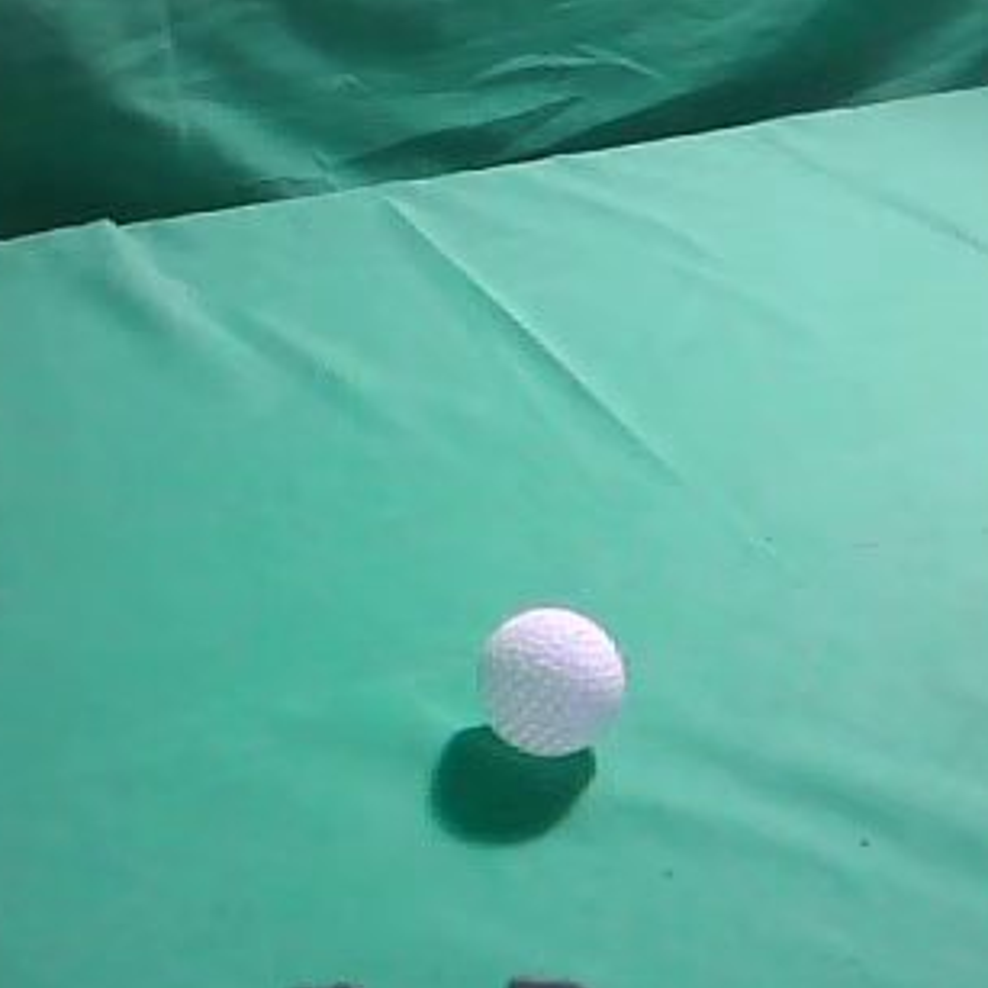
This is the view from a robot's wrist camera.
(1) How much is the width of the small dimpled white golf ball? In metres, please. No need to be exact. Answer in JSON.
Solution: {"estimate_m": 0.04}
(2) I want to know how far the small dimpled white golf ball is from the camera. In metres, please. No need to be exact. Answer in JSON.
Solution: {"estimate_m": 0.41}
